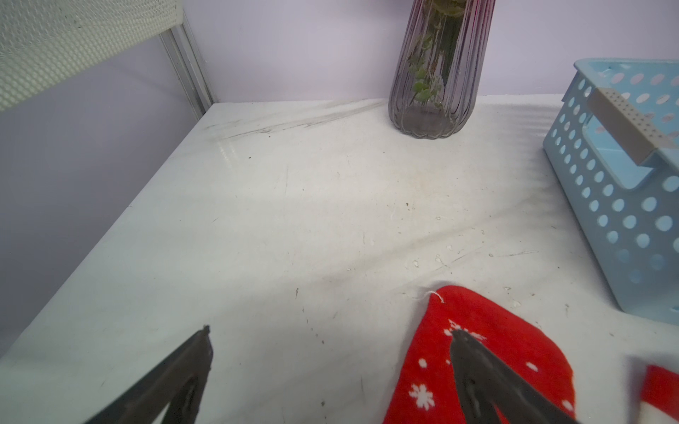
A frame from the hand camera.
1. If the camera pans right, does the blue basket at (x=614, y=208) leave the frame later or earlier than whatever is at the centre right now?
later
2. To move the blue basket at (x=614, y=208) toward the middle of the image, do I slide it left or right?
left
